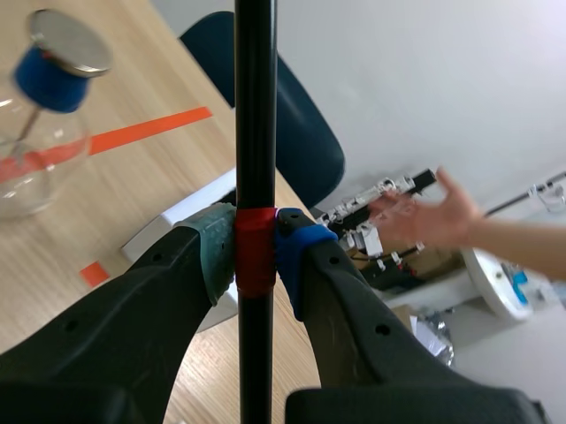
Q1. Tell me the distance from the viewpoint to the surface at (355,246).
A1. 217 cm.

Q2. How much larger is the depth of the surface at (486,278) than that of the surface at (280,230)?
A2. 186 cm.

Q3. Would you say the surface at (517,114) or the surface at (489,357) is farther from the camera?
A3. The surface at (489,357).

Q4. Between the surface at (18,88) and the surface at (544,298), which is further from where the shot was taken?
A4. The surface at (544,298).

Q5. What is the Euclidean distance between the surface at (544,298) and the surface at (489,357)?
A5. 49 cm.

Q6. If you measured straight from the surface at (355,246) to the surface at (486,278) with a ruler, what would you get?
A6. 77 cm.

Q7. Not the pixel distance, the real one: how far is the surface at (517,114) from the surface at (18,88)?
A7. 177 cm.

